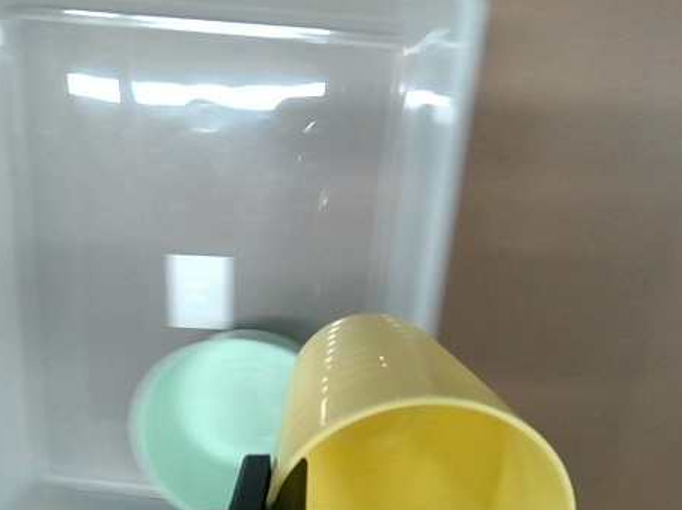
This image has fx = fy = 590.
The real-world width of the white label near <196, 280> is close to 0.04 metres.
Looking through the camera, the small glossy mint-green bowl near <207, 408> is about 0.37 metres away.
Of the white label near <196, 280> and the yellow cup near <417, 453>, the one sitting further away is the white label.
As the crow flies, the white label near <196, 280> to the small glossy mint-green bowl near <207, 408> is 0.08 metres.
